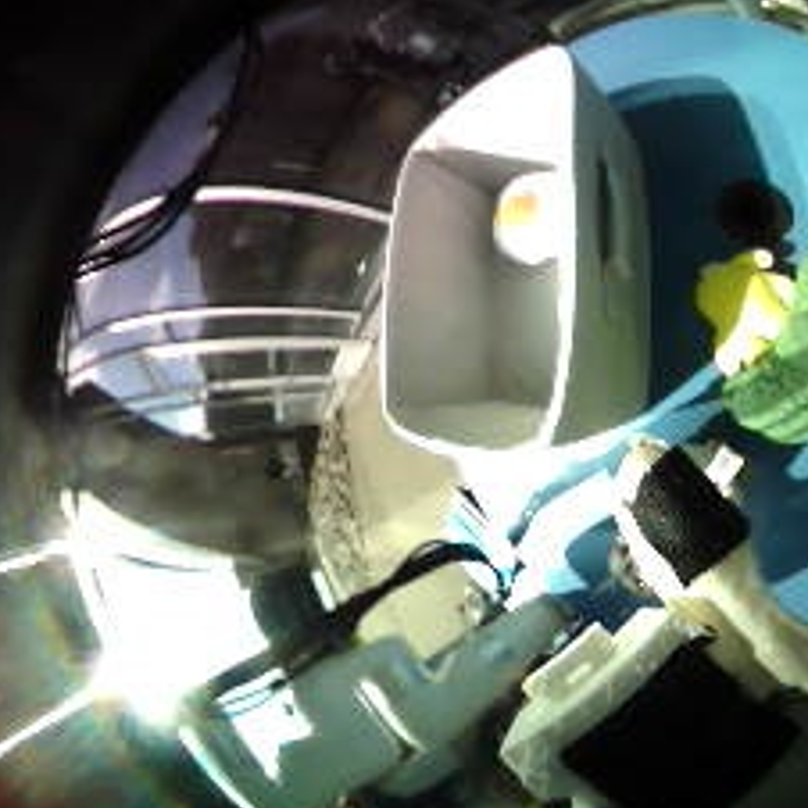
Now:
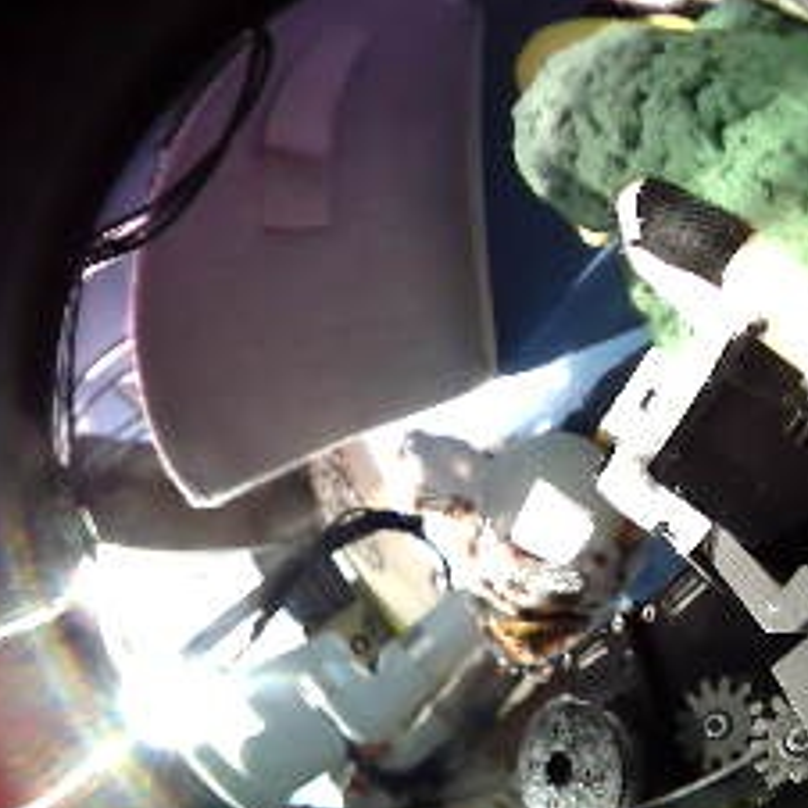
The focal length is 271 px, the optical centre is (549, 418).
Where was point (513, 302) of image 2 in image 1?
[661, 375]
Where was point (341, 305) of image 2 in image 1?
[620, 365]
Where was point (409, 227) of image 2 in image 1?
[635, 330]
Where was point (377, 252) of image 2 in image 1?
[628, 341]
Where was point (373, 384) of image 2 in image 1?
[617, 407]
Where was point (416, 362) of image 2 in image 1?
[628, 400]
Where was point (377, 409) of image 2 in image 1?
[614, 421]
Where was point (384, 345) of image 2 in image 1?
[624, 388]
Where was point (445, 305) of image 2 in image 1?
[638, 373]
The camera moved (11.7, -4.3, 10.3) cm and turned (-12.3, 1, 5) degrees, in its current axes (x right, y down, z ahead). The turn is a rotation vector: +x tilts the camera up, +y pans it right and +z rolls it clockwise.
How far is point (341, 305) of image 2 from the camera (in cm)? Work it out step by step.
Match in image 1: (620, 365)
Lens distortion: too large to triangulate
Depth by eye ≈ 7.8 cm
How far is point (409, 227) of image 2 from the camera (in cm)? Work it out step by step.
Match in image 1: (635, 330)
Lens distortion: too large to triangulate
Depth by eye ≈ 9.0 cm
